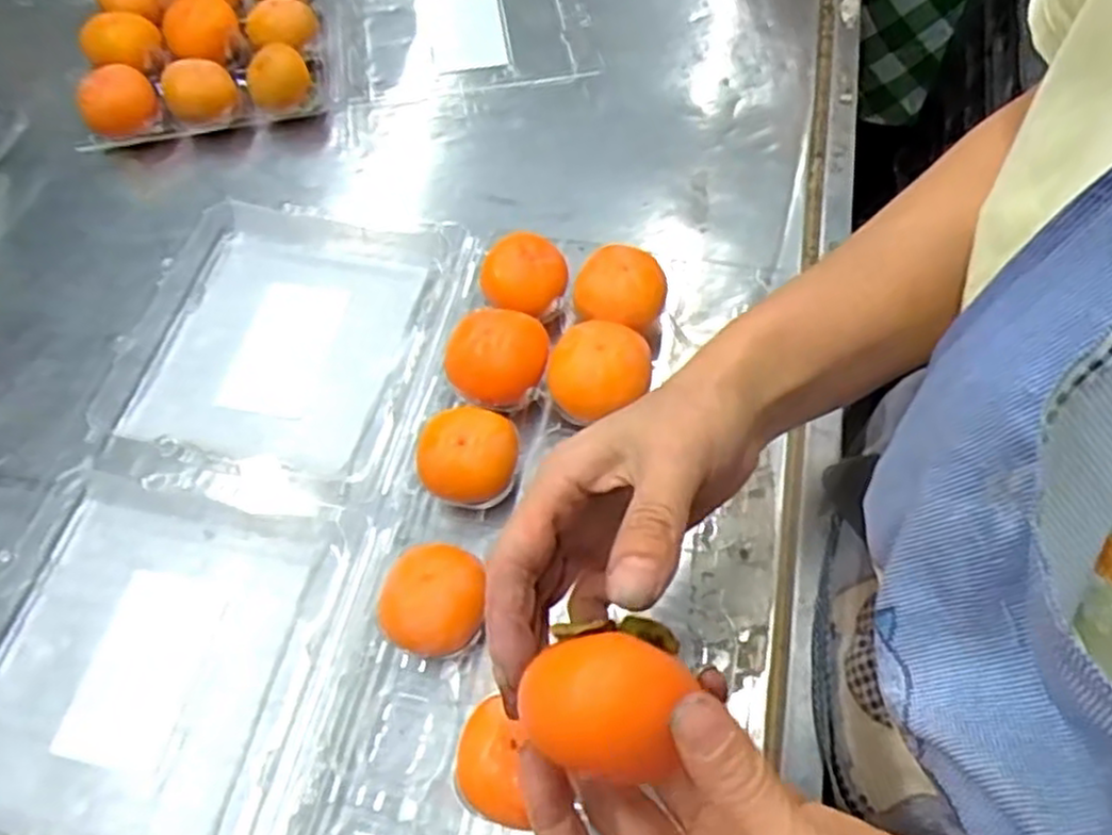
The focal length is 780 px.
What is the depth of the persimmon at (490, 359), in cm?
47.1
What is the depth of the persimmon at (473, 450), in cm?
44.4
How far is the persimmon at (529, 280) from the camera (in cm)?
50.5
